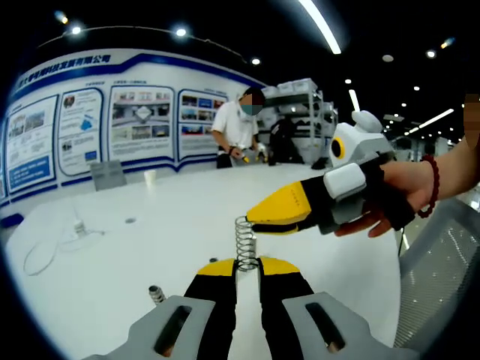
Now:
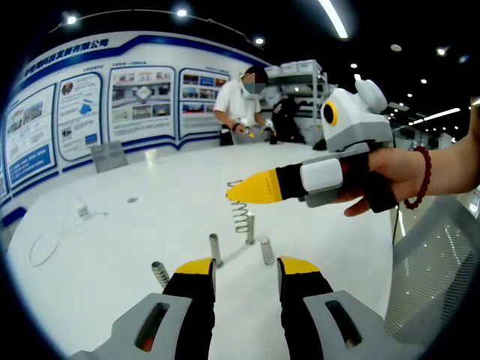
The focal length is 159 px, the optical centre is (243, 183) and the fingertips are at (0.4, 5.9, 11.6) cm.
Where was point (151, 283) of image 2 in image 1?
[148, 306]
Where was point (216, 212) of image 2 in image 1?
[216, 237]
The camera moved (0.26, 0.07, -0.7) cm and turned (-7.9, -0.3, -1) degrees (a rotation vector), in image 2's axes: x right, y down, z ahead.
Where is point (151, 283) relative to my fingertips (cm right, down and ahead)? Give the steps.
Same point in image 1: (148, 306)
Lens distortion: too large to triangulate
Depth by eye: about 16.3 cm
Right of the camera: about -13.0 cm
Down from the camera: about 14.1 cm
Offset = (right, down, depth) - fingertips = (-13.0, 14.1, 16.3) - (0.4, 5.9, 11.6) = (-13.4, 8.2, 4.7) cm
If I closed now, would that point be between the fingertips? no
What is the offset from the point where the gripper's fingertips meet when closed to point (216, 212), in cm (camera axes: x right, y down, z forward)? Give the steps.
Same point in image 1: (216, 237)
Lens distortion: small
Without the rotation = (216, 237) rotated by (7.9, 0.3, 1) degrees = (217, 213)
Shift in x = 217 - 216 = 1 px, too small to triangulate
Depth by eye: about 35.6 cm
Right of the camera: about -6.2 cm
Down from the camera: about 6.6 cm
Offset = (right, down, depth) - fingertips = (-6.2, 6.6, 35.6) - (0.4, 5.9, 11.6) = (-6.6, 0.7, 24.0) cm
If I closed now, would that point be between the fingertips? no
